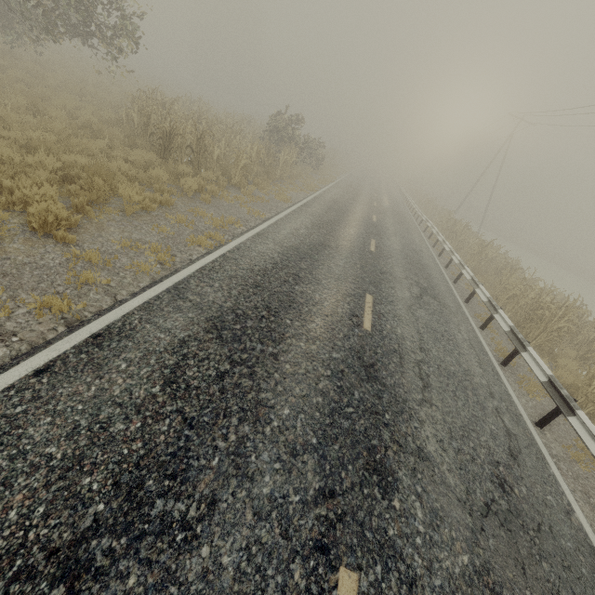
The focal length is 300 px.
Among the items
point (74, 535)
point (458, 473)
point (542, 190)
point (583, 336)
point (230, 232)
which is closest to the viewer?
point (74, 535)

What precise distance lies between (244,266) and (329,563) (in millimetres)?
5168

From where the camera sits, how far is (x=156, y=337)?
13.0 feet

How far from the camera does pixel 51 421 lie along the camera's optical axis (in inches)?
106

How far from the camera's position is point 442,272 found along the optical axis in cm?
1334

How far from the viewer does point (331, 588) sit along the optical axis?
2.42 metres

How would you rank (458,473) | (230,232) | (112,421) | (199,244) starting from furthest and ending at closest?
(230,232), (199,244), (458,473), (112,421)

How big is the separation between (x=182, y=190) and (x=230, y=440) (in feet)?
28.4

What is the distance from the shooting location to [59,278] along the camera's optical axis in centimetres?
443

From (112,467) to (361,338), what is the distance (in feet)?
14.2

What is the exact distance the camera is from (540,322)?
9602mm

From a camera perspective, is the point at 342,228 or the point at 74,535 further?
the point at 342,228

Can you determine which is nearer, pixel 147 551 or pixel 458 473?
pixel 147 551

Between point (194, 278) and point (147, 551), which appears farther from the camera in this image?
point (194, 278)

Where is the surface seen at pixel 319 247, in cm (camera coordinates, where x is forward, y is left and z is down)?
(931, -68, -156)

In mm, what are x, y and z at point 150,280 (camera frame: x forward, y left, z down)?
(5148, 2550, -298)

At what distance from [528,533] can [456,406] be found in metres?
1.83

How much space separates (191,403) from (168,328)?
128 cm

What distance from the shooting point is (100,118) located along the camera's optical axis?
473 inches

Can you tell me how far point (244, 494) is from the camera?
2754 millimetres

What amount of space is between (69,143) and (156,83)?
33617 mm
